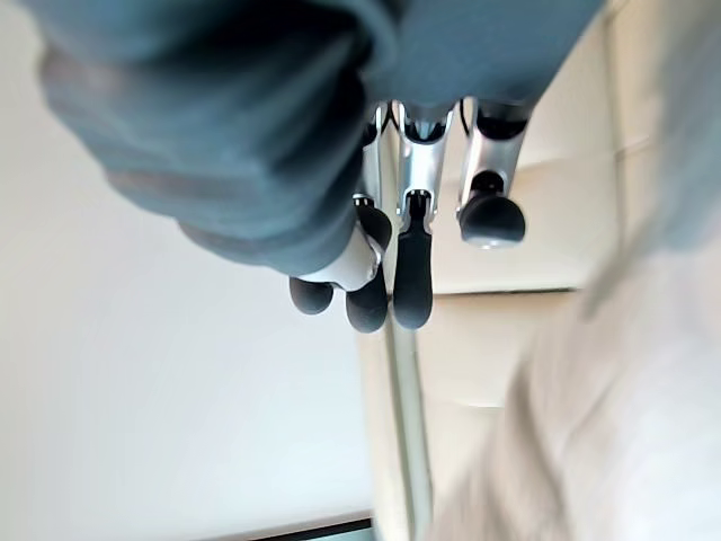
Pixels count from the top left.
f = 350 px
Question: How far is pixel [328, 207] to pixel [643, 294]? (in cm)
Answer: 16.8

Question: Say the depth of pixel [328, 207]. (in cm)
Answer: 6.8

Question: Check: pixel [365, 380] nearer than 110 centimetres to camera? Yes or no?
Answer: yes

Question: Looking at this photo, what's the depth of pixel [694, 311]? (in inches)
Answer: 5.8

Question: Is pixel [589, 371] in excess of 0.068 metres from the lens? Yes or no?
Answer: yes

